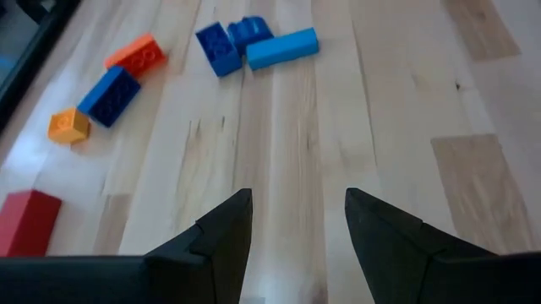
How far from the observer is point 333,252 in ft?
0.64

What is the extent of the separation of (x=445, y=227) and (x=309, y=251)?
0.09 meters

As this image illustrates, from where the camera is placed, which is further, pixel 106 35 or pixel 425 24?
pixel 106 35

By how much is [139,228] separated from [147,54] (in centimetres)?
21.0

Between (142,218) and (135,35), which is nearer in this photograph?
(142,218)

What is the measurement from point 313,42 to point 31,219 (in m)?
0.31

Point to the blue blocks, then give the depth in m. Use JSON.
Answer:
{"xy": [253, 48], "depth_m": 0.293}

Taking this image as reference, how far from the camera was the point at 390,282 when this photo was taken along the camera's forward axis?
7.4cm

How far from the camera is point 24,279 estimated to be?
3.6 cm

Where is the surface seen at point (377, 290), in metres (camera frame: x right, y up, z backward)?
(0.031, -0.041, -0.081)

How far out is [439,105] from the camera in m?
0.23

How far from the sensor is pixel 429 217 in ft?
0.62

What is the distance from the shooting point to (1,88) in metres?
0.37

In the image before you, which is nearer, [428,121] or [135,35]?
[428,121]

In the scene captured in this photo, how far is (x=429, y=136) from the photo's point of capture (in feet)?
0.72

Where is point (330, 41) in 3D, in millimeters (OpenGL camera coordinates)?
(62, 122, -294)

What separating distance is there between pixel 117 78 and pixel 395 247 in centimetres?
32.3

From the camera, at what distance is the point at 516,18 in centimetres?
25.4
